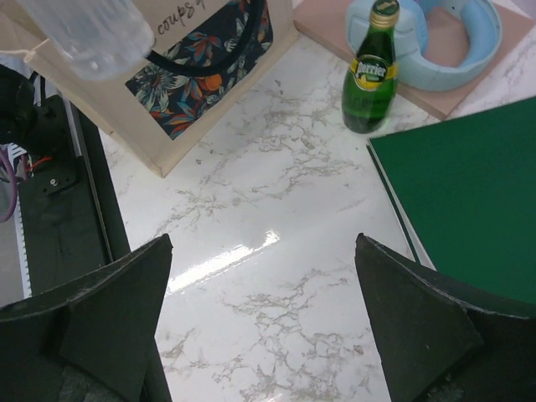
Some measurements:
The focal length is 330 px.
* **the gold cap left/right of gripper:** Right.
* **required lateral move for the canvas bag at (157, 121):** Left.
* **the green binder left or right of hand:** Right.
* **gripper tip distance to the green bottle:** 31.0 centimetres.
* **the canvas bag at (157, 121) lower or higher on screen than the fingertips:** Higher.
